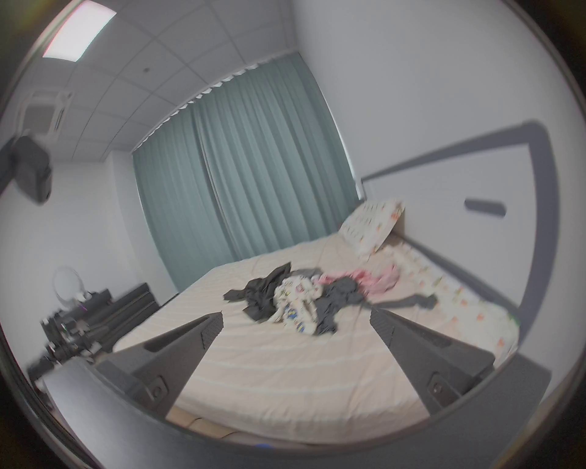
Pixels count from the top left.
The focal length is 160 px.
- So how far away from us is point x=252, y=243 in this picture? Measure in m. Just the number.
= 2.00
- Estimate the camera's range to point x=202, y=188. Measure in m. Just the number.
= 1.92
- Point x=207, y=103 vs point x=326, y=247: is the first one farther from the camera? Write 1 for yes and 0 for no.
= 1
- Estimate the camera's range to point x=244, y=258. Measure in m. Just the number.
= 2.05
